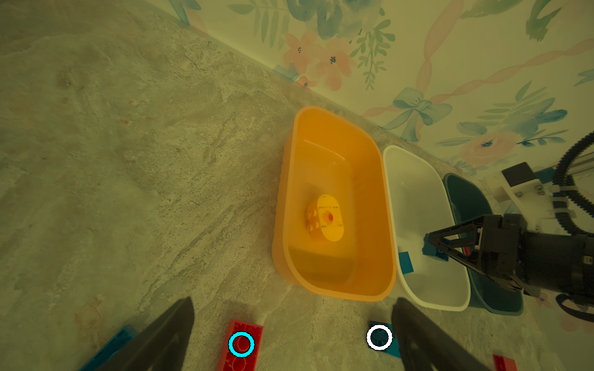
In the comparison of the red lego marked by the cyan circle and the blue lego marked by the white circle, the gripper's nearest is the red lego.
